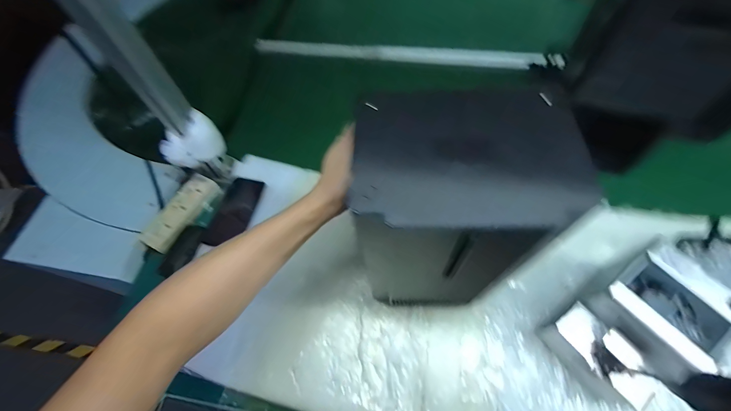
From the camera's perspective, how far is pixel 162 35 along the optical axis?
46.10 inches

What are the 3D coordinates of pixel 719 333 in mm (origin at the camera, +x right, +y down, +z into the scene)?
(438, 158, 394)

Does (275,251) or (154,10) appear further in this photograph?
(154,10)

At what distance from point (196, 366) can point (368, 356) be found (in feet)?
0.905

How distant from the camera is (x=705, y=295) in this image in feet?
1.314

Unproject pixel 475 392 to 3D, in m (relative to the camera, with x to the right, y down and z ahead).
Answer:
(0.169, 0.287, 0.488)

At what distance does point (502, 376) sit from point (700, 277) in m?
0.292

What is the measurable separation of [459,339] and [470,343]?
0.059ft

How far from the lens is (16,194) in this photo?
5.735ft

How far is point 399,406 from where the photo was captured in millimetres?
488

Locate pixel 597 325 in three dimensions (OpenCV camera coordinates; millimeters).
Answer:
(321, 166, 440)

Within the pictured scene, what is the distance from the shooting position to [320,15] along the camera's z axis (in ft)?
3.802

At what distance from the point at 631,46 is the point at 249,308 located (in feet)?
2.361

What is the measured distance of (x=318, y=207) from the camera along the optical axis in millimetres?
367

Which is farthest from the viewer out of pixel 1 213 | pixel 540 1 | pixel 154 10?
pixel 1 213

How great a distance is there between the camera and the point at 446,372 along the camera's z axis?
50.6 cm

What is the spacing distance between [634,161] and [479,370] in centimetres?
52.0

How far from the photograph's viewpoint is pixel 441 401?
1.601 feet

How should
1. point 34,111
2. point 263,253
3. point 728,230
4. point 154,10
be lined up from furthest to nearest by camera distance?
1. point 154,10
2. point 34,111
3. point 728,230
4. point 263,253

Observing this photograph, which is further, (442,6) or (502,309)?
(442,6)

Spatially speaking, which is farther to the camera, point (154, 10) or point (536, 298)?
point (154, 10)

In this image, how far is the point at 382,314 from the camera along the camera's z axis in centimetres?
55.2

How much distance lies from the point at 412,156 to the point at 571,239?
50.4 cm
